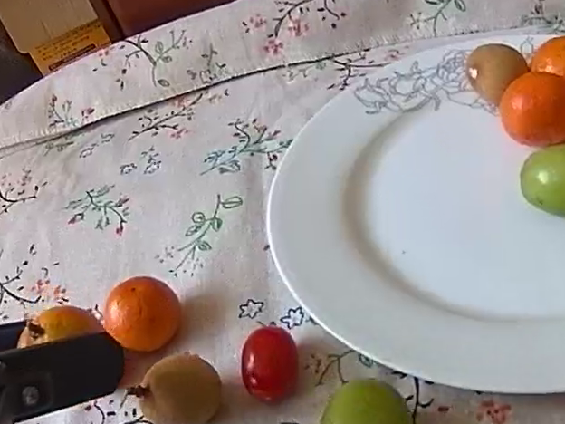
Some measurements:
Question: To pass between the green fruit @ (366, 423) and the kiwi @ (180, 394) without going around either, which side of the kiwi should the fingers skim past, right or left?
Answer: right

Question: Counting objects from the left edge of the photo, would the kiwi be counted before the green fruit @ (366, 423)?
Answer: yes

